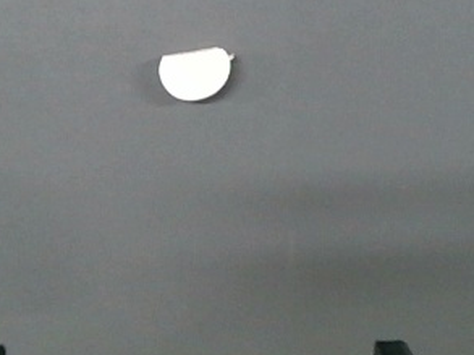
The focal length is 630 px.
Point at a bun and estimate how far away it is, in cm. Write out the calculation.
Location: (196, 75)
Opposite edges: (159, 74), (230, 74)
Size in the image = 230 - 159 = 71 px
Actual size ≈ 6.3 cm
Depth = focal length · actual size / size in the image = 630 · 6.3 / 71 = 55.9 cm
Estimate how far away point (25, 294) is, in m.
0.614
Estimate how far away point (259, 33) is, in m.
0.573
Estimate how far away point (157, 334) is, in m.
0.627
